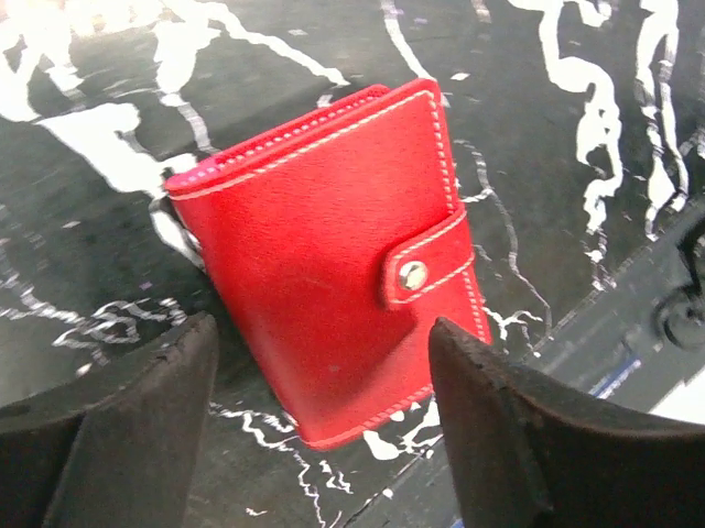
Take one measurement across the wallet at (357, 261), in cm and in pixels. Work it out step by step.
True size ≈ 7.7 cm
Endpoints: (234, 321), (464, 210)
Size in pixels = sqrt((464 - 234)^2 + (321 - 210)^2) = 255 px
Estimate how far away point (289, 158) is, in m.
0.12
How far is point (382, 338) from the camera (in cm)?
15.4
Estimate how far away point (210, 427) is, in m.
0.17
